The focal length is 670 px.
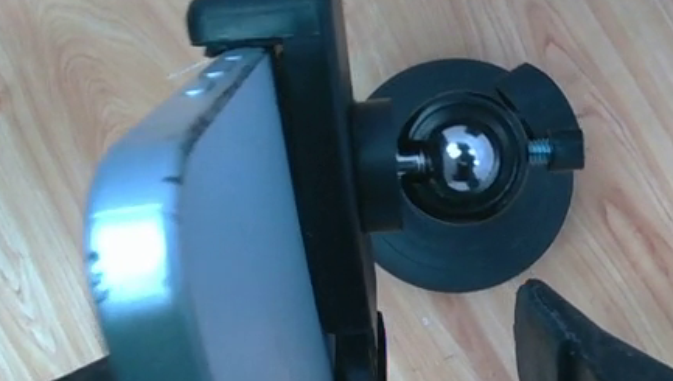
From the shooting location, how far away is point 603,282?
12.29 inches

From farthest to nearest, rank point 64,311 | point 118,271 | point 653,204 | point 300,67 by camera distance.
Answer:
point 64,311
point 653,204
point 300,67
point 118,271

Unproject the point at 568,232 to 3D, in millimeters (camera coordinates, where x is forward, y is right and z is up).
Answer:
(316, 114, -21)

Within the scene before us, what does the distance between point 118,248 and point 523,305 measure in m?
0.094

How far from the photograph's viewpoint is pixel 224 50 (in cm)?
11.5

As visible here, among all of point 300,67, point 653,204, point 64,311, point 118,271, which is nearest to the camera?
point 118,271

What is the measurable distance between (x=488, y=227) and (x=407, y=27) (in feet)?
0.358

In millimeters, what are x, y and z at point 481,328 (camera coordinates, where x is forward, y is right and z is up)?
(320, 71, -68)

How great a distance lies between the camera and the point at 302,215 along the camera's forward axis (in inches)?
4.92

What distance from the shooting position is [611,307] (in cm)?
31.1

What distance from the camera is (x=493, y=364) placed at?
31.8cm

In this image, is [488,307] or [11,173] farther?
[11,173]

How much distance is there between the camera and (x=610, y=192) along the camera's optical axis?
12.38 inches

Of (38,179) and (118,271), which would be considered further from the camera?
(38,179)

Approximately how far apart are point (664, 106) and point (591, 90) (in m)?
0.037

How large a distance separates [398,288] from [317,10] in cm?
23.1

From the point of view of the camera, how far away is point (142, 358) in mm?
57

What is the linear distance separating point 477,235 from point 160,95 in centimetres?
17.5

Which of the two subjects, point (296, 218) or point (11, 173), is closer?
point (296, 218)

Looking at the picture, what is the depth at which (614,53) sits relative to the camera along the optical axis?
0.318m

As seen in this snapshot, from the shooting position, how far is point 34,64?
0.365 m

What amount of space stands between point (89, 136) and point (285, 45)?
269mm

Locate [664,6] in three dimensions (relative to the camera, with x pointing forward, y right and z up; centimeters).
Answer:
(31.6, 16.4, 9.2)
